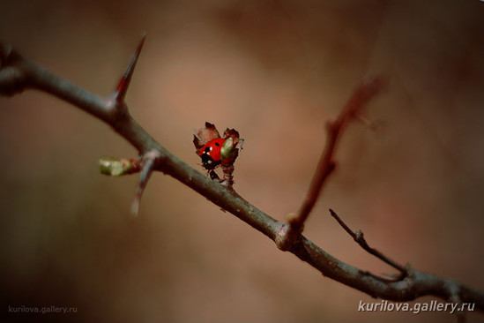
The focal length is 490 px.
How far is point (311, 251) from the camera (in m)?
0.106
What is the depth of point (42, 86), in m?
0.082
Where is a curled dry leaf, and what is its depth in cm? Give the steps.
Pixel: (218, 150)
Edges: (205, 123), (233, 182)
Size in pixels = sqrt((233 - 205)**2 + (182 - 123)**2) = 65 px
True size ~ 1.5 cm
Depth = focal length * true size / size in pixels = 490 * 1.5 / 65 = 11.3 cm
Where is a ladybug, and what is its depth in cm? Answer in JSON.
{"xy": [212, 153], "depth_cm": 11.1}
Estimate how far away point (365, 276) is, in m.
0.113
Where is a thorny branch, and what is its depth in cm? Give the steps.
Pixel: (367, 247)
Edges: (330, 212), (405, 275)
Size in pixels = sqrt((405 - 330)**2 + (275 - 212)**2) = 98 px
True size ~ 2.2 cm
Depth = focal length * true size / size in pixels = 490 * 2.2 / 98 = 11.0 cm
